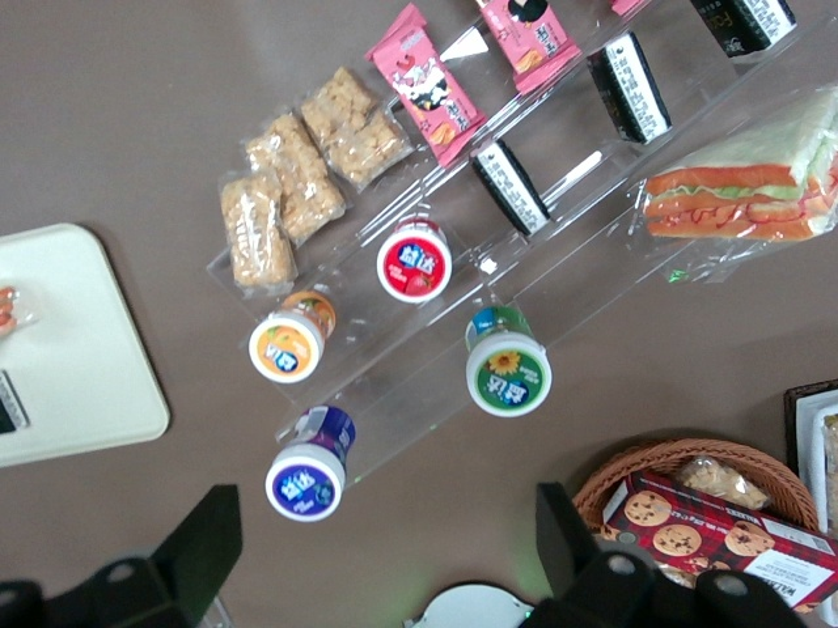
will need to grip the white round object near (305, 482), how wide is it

5.4cm.

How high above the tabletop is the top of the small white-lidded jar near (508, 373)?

23.2cm.

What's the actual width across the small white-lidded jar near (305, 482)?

4.9cm.

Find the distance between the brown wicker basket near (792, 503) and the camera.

55.7cm.

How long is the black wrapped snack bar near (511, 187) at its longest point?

7.6cm.

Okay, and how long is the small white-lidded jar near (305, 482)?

9.2cm.

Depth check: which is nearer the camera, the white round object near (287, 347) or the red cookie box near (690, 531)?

The white round object.

